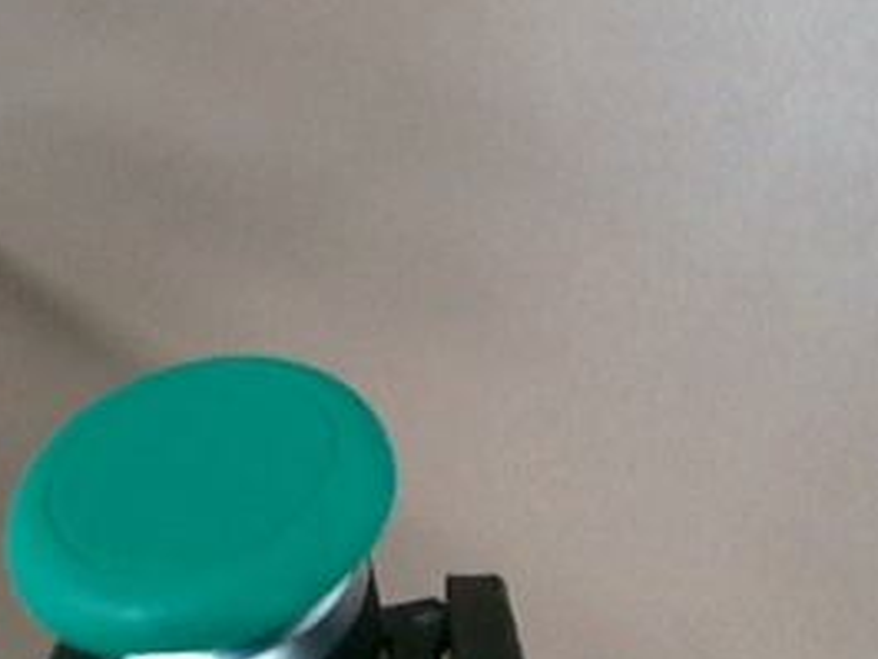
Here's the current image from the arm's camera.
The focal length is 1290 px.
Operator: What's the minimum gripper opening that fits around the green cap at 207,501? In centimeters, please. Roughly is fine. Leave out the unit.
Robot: 4
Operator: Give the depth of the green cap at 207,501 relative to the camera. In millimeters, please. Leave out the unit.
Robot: 124
